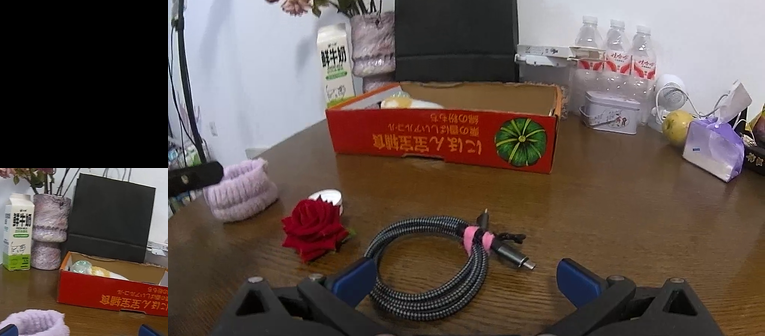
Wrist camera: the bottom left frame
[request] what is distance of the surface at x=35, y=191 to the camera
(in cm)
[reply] 56.2 cm
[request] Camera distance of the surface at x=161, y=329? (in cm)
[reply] 31.9 cm
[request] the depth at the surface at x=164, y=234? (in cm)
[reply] 70.8 cm
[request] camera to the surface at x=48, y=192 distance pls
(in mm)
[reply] 561 mm
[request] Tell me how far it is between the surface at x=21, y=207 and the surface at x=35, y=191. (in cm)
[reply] 7.7 cm
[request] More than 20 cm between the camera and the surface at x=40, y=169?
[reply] yep
